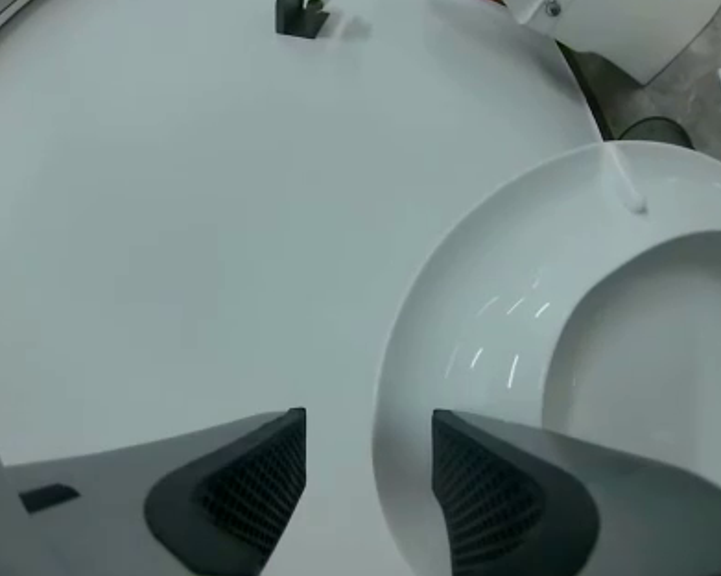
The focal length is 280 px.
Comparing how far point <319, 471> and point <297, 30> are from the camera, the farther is point <297, 30>.
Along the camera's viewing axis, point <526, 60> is 72.2 centimetres out.
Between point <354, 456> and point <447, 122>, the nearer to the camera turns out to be point <354, 456>.
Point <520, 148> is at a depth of 57.1 centimetres.
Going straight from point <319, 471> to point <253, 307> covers 24.7 centimetres.
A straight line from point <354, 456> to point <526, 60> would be 126.5 centimetres long.
